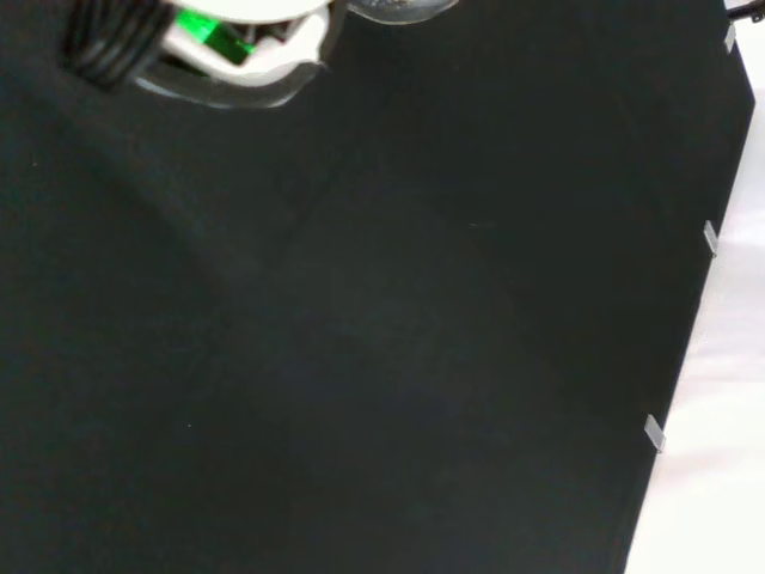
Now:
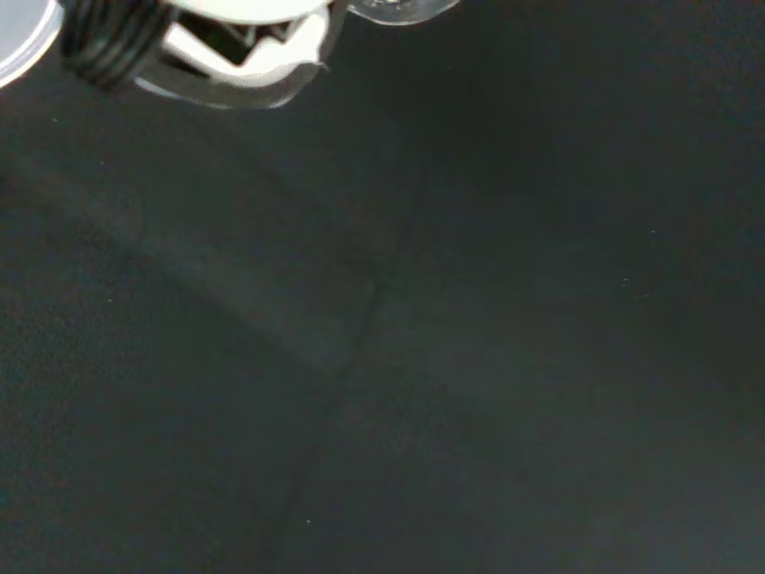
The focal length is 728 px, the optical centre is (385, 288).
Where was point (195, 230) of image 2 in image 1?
[134, 114]
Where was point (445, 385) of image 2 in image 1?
[339, 325]
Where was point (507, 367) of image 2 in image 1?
[397, 321]
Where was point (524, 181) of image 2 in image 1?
[447, 151]
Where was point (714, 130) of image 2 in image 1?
[611, 150]
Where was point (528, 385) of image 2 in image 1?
[411, 341]
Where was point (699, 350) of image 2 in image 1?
[556, 343]
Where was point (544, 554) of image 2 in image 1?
[392, 495]
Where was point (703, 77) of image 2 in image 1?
[614, 98]
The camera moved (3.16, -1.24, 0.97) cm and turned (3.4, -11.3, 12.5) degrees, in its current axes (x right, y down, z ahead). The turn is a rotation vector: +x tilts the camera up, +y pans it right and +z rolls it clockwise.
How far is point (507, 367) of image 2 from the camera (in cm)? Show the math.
Same point in image 1: (397, 321)
Lens distortion: small
Corrected for the turn = (397, 321) rotated by (-3.4, 11.3, -12.5) degrees = (554, 346)
Disparity in x = 554 - 507 = 47 px
Pixels from centre = 554 - 385 = 169 px
Depth = (focal length * move right - pixels from centre * move ahead) / disparity = (728 * 3.16 - 169 * 0.97) / 47 = (2300.48 - 163.93) / 47 = 2136.55 / 47 = 45.5 cm
